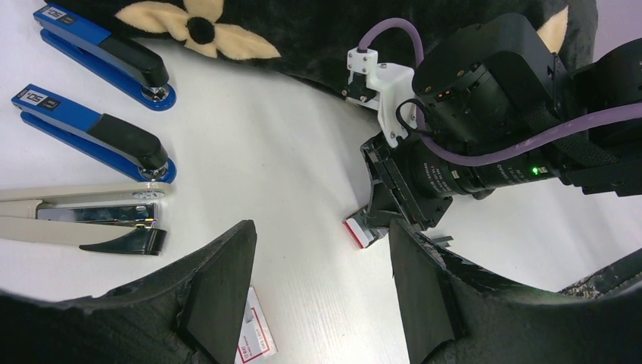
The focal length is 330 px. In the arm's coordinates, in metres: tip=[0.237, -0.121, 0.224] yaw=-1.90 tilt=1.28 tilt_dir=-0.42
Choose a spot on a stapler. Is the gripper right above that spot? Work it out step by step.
Stapler: pixel (112, 56)
Where the gripper would land: (263, 276)
Offset right in the image ≈ -0.170 m
Offset up in the image ≈ 0.201 m
Image right, in the arm's axes = (cos(yaw), sin(yaw)) = (cos(-1.90), sin(-1.90)) = (-0.323, -0.946)
Image up, in the arm's axes = (-sin(yaw), cos(yaw)) = (0.946, -0.323)
Move = offset right × image right + offset up × image up = -0.170 × (-0.323, -0.946) + 0.201 × (0.946, -0.323) = (0.245, 0.096) m
Goal = tip + move = (0.237, -0.121) + (0.245, 0.096) = (0.482, -0.025) m
Length of the move = √(0.245² + 0.096²) = 0.263 m
Lined up (within 0.02 m)? 0.263 ≥ 0.02, so no
